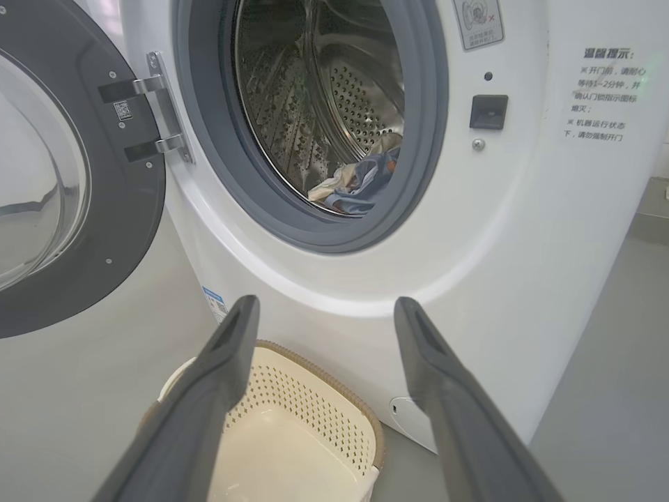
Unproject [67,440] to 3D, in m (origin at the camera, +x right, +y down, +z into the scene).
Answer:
(-0.423, 0.301, 0.502)

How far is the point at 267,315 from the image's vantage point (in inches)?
20.51

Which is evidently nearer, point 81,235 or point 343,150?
point 81,235

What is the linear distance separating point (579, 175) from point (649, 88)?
5.0 centimetres

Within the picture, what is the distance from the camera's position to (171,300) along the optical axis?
31.28 inches

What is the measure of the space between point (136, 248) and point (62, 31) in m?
0.260

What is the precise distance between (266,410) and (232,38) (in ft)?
1.711

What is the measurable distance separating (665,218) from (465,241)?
2.261 feet

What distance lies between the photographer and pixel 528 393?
29.7cm

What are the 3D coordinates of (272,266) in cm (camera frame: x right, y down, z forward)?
(-8.8, 2.2, 47.2)

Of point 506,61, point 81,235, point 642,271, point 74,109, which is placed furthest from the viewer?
point 642,271

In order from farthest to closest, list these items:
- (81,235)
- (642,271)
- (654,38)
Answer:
(642,271)
(81,235)
(654,38)

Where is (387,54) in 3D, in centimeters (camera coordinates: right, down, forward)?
(8.2, -30.8, 53.5)

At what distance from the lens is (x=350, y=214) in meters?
0.436

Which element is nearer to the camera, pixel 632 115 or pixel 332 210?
pixel 632 115

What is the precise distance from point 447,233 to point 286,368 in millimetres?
316

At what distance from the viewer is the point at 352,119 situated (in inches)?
24.69

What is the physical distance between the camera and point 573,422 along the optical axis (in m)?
0.467

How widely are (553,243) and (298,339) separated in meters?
0.363

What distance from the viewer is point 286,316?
48.9 centimetres

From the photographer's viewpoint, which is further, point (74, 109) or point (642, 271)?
point (642, 271)

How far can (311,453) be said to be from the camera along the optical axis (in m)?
0.480

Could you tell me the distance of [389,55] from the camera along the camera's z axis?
534 mm
